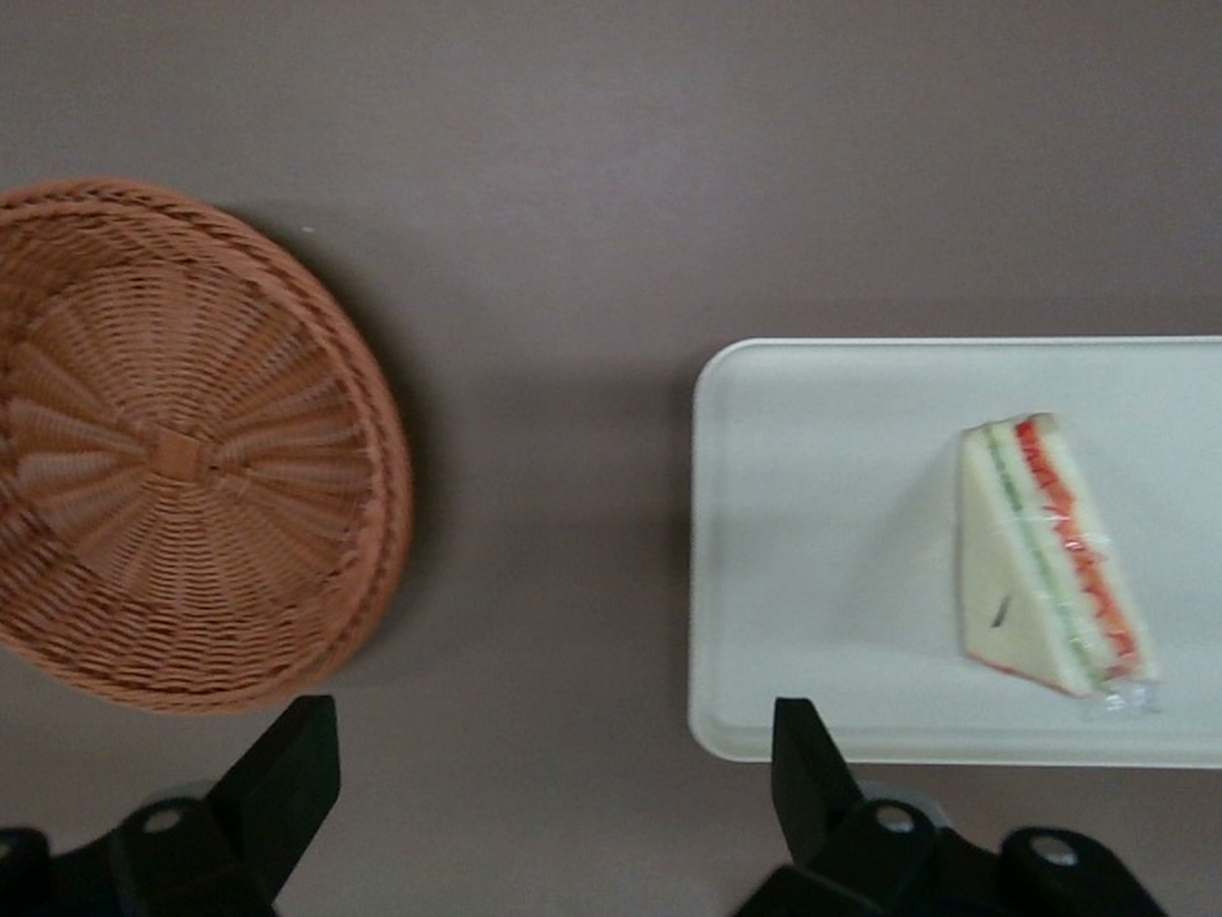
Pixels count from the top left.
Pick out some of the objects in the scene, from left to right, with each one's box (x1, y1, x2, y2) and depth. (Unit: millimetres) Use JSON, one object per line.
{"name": "brown wicker basket", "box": [0, 180, 411, 713], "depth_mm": 431}
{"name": "white tray", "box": [689, 338, 1222, 768], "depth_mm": 430}
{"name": "wrapped sandwich", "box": [959, 415, 1159, 697], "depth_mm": 356}

